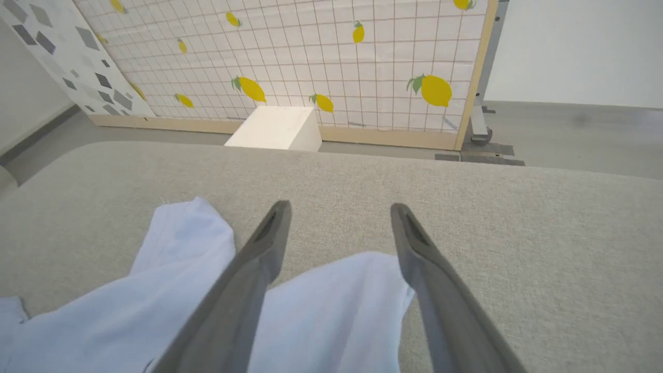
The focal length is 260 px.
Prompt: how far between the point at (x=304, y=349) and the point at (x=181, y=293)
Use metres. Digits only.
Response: 0.111

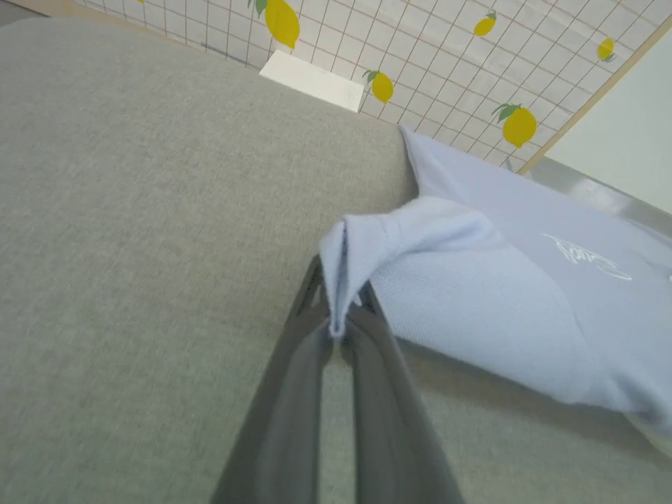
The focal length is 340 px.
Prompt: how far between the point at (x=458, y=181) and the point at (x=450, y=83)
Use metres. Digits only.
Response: 0.593

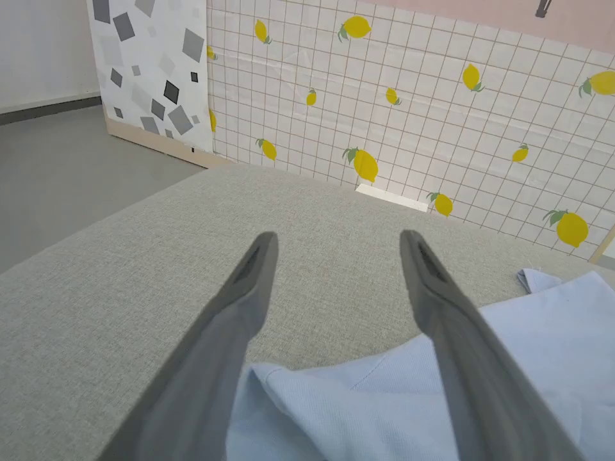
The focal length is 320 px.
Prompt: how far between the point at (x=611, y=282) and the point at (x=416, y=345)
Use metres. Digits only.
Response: 0.297

